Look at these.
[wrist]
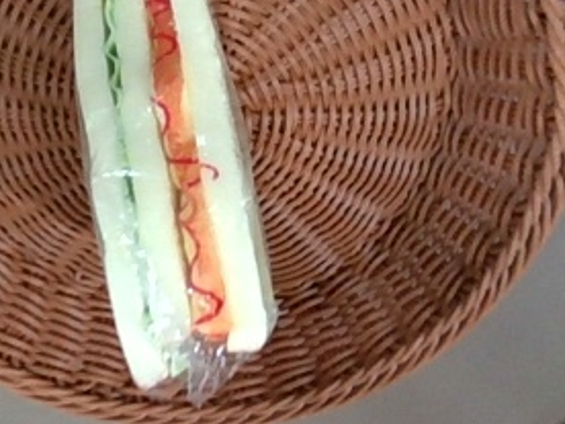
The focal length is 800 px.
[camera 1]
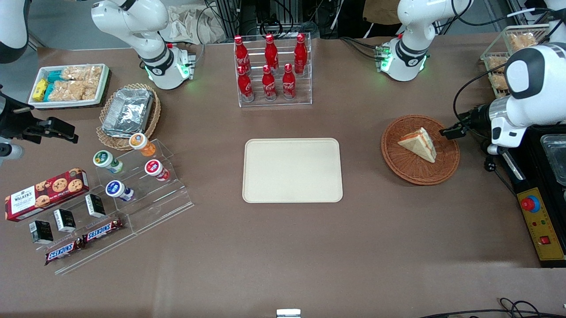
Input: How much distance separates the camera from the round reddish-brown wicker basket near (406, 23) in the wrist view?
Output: I'd say 0.320 m.
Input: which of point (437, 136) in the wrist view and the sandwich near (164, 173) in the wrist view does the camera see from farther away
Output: Point (437, 136) in the wrist view is further away.
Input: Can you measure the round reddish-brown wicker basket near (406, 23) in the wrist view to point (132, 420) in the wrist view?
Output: ~0.212 m
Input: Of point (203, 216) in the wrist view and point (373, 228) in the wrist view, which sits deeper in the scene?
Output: Point (373, 228) in the wrist view is further.
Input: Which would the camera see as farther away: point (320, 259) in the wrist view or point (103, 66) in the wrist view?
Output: Point (320, 259) in the wrist view is farther.
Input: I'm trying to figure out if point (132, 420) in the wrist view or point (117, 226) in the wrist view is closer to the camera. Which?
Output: Point (117, 226) in the wrist view is nearer.
